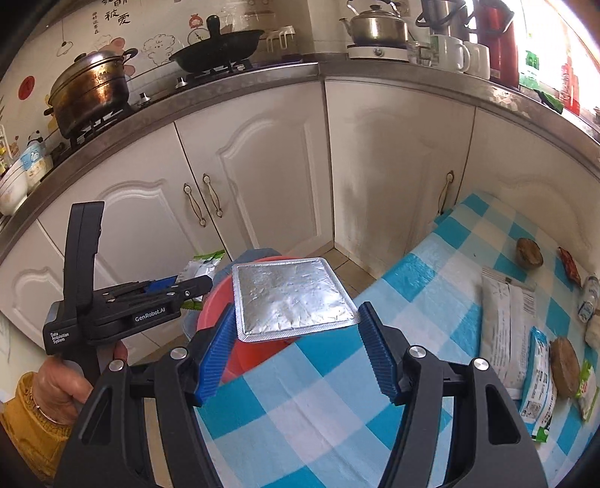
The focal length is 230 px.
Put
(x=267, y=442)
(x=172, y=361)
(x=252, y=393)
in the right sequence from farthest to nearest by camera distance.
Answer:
(x=252, y=393) > (x=267, y=442) > (x=172, y=361)

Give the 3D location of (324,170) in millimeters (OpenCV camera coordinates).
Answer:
(75, -260, 735)

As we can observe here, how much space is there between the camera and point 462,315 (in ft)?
0.63

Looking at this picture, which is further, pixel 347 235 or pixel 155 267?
pixel 347 235

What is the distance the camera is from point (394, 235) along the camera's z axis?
65.4cm

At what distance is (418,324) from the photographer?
19.5cm

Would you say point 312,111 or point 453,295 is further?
point 312,111

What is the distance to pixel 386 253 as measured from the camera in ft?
2.41

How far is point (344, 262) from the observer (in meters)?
0.99

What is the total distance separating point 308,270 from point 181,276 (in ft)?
0.55

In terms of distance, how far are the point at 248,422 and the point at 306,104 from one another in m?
0.68

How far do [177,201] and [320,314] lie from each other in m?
0.51

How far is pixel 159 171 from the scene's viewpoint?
42.9cm

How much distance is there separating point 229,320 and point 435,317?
0.646 feet

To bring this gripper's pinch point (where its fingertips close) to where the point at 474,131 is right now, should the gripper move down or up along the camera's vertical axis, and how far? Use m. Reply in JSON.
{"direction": "up", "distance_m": 0.255}

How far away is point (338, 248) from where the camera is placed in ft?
3.27

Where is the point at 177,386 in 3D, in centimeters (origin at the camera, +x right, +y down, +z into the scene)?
(-3.8, 4.2, 5.4)

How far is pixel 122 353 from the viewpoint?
141mm

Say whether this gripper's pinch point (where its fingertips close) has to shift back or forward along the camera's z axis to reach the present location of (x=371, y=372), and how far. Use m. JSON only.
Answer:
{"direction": "forward", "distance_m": 0.042}

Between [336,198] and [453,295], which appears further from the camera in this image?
[336,198]

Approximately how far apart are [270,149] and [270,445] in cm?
61.5

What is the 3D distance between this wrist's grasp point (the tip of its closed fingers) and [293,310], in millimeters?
14

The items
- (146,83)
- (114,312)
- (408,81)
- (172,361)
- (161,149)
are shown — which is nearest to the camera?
(172,361)

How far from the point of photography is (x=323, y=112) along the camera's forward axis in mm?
597

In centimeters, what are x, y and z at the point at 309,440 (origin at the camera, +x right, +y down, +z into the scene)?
(0.6, 14.9, 13.5)

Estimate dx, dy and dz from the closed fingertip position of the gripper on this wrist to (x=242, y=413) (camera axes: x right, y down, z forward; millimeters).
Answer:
(-51, 102, 25)

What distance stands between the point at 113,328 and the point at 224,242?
0.56 m
